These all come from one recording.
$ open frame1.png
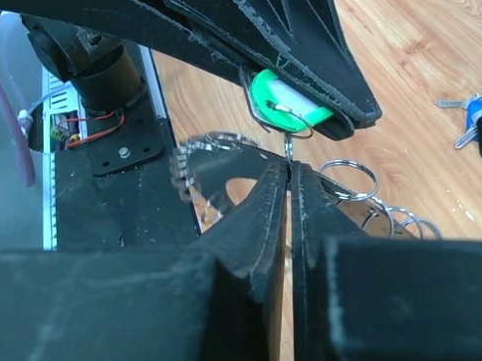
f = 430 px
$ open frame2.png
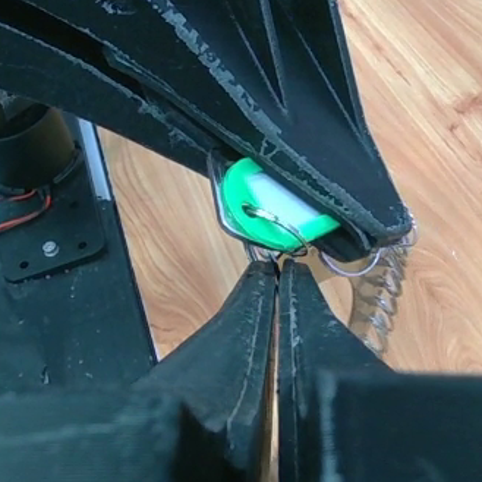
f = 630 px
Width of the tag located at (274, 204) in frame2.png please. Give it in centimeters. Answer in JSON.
{"answer_cm": 1.4}
